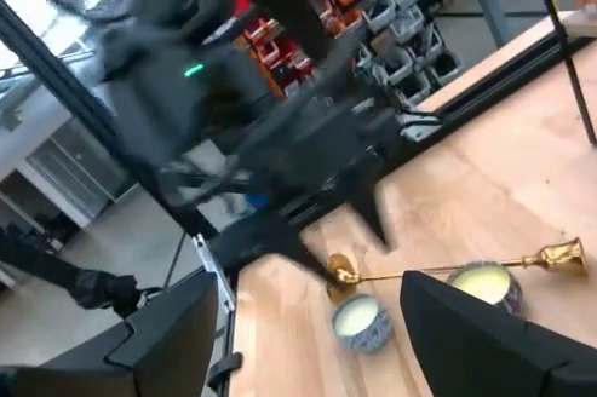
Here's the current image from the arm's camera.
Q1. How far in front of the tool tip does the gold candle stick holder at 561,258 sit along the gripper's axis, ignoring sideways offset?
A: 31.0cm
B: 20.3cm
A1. B

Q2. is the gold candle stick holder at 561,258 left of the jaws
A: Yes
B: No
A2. B

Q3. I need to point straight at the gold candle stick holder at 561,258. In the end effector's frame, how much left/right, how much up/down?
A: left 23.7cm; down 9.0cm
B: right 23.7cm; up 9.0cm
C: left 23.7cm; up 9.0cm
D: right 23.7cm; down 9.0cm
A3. D

